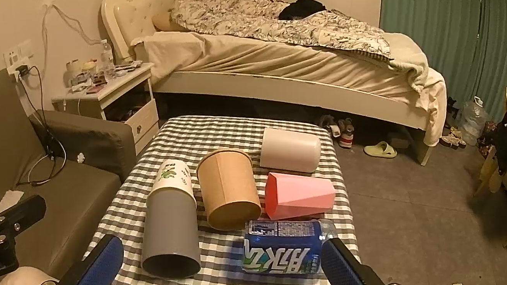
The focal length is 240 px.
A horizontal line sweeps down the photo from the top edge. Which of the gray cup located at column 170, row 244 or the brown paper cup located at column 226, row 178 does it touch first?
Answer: the brown paper cup
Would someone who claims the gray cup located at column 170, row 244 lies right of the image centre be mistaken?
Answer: yes
